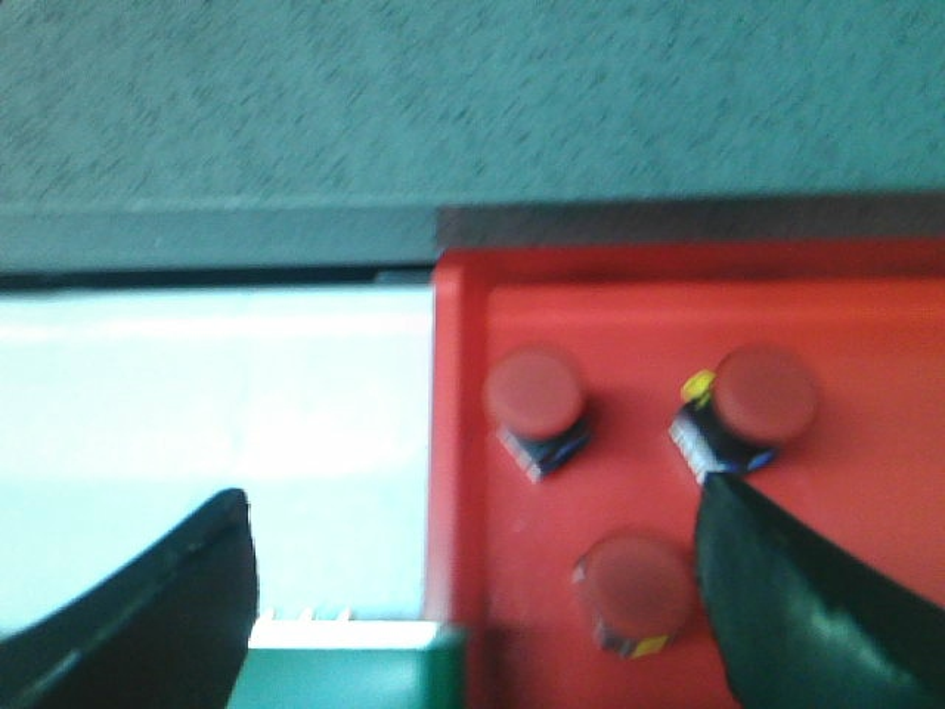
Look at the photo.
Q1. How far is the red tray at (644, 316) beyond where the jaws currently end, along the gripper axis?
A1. 23.9 cm

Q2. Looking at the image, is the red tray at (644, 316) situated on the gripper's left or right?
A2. Right

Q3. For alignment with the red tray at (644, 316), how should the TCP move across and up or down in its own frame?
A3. 8.5 cm to the right, 4.4 cm down

